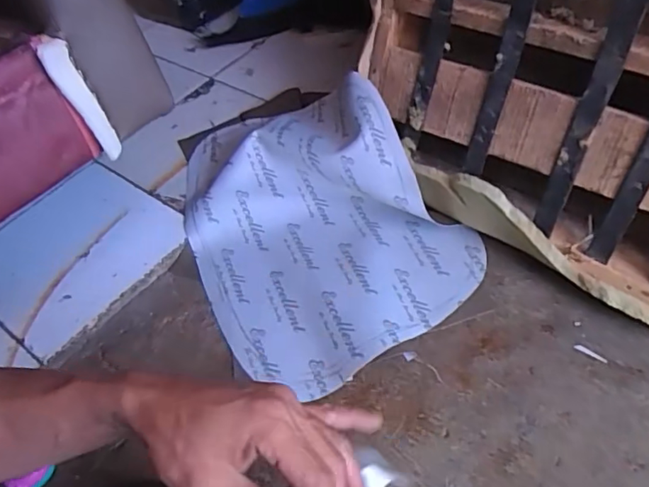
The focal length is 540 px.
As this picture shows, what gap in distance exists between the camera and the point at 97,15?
55.6 cm

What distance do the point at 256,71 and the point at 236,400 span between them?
2.925 ft

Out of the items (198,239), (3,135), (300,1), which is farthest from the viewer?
(300,1)

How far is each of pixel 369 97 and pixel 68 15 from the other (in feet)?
1.324

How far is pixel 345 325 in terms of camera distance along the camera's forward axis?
2.273 feet

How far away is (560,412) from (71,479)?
0.566 metres

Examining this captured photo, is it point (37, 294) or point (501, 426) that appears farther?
point (37, 294)

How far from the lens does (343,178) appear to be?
796 millimetres

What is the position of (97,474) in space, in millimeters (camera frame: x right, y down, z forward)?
(-259, 264, 619)

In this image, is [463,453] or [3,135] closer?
[3,135]

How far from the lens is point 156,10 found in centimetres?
118.8

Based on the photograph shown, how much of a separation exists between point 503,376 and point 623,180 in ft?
0.886

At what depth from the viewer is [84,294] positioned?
0.797 meters

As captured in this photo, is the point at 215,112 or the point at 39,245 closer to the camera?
the point at 39,245

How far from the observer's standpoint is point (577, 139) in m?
0.649

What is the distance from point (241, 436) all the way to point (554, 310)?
51.6cm

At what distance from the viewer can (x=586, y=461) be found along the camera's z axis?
573 millimetres

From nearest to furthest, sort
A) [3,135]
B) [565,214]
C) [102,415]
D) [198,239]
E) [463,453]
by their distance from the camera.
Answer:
[102,415] < [3,135] < [463,453] < [565,214] < [198,239]

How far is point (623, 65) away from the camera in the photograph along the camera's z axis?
60.4 cm

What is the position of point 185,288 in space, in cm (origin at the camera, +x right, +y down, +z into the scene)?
(-20.6, 6.6, 80.0)

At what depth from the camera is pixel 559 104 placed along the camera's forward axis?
654mm

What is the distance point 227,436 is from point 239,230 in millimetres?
561

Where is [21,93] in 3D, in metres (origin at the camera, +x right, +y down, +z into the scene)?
(-0.293, -0.145, 0.524)
